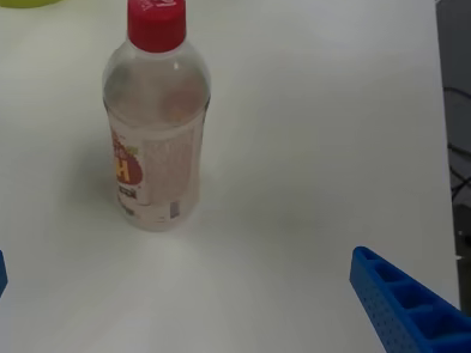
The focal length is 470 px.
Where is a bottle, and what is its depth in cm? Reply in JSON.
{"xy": [155, 115], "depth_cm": 27.3}
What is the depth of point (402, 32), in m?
0.549
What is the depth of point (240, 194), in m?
0.416
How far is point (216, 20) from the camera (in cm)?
55.1
